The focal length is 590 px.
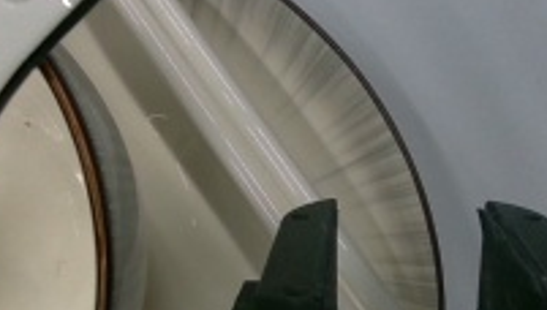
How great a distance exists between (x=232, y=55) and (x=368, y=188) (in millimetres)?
45

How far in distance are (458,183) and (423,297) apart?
39mm

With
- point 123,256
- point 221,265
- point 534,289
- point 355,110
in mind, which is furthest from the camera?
point 221,265

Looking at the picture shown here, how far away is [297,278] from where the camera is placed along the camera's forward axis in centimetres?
7.6

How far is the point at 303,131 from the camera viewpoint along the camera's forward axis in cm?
14.4

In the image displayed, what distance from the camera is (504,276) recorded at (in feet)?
0.280

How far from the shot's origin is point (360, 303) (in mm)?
136

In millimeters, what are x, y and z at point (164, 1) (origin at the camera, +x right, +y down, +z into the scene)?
(-23, -33, 137)

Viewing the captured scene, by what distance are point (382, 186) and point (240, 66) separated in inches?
1.72

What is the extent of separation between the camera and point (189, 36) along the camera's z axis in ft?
0.445

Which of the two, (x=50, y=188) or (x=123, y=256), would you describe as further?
(x=50, y=188)

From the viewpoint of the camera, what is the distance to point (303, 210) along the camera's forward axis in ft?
0.323

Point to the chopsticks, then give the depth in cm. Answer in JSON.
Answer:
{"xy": [262, 178], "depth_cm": 13.8}

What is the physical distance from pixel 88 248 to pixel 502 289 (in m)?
0.096

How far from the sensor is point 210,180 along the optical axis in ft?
0.507

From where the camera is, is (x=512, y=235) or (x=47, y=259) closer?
(x=512, y=235)

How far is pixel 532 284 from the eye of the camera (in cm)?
7.5

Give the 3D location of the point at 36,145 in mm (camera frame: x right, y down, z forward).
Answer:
(-53, -2, 145)
